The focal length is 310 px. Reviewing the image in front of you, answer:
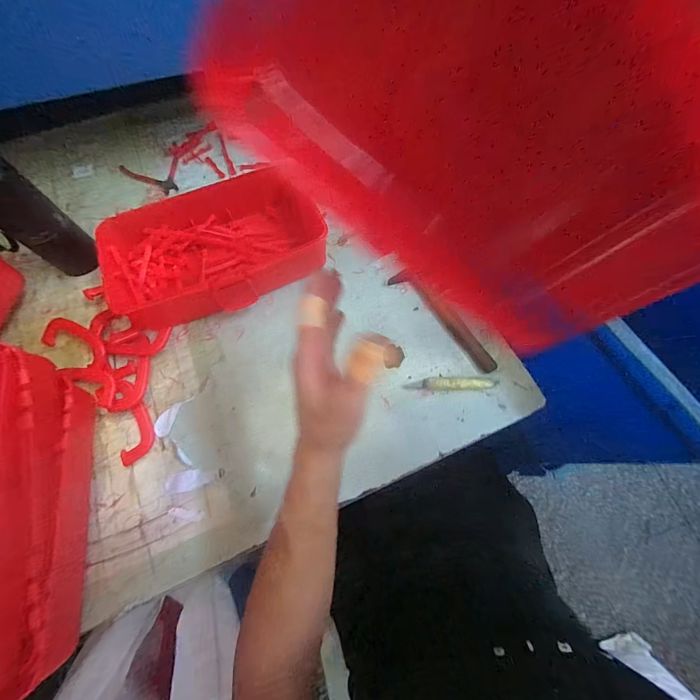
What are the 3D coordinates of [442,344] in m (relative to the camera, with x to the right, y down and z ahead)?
(0.153, -0.010, 0.521)

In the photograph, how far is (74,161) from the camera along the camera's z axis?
66.7 cm

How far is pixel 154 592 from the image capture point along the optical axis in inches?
15.95

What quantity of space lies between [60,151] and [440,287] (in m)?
0.83

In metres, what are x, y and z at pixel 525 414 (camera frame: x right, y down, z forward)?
(0.264, 0.097, 0.473)

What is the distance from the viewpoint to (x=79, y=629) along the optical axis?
0.38 m

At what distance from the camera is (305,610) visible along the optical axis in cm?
26.7

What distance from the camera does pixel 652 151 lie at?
27.9 cm

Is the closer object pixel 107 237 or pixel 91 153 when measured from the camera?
pixel 107 237

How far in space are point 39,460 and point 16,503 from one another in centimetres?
4.7

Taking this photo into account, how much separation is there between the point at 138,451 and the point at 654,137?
696 mm

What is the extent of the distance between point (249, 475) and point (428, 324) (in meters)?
0.37

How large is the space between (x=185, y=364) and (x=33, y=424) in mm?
193

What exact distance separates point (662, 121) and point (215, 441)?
605 mm

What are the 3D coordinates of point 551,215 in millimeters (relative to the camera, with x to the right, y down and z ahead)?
(247, -165, 385)

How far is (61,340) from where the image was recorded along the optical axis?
20.67 inches

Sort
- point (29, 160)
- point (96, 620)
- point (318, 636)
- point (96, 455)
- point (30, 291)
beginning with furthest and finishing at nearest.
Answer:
1. point (29, 160)
2. point (30, 291)
3. point (96, 455)
4. point (96, 620)
5. point (318, 636)

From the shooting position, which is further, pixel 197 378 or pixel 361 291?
pixel 361 291

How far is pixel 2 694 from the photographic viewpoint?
29.9 centimetres

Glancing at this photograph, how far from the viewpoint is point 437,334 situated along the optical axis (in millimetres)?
527

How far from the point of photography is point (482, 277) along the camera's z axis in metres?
0.48

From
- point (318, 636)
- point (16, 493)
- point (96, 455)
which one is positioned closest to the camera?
point (318, 636)

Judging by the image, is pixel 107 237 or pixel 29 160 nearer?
pixel 107 237
